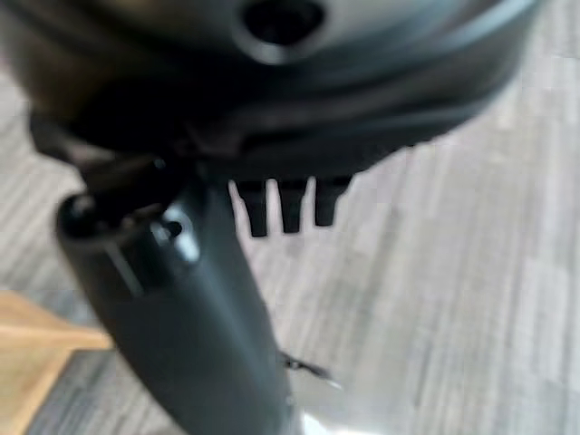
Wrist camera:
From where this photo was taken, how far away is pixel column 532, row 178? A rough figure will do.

Along the camera's viewing axis, pixel column 532, row 178 is 61 centimeters out.

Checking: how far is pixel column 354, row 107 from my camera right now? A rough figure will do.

Along the camera's viewing axis, pixel column 354, row 107 is 5 centimeters out.

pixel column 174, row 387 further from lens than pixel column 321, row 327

no

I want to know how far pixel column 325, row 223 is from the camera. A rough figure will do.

The depth of pixel column 325, row 223 is 13 centimeters.

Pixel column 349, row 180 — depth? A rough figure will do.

The range from the camera to pixel column 349, row 180 is 10 centimeters.

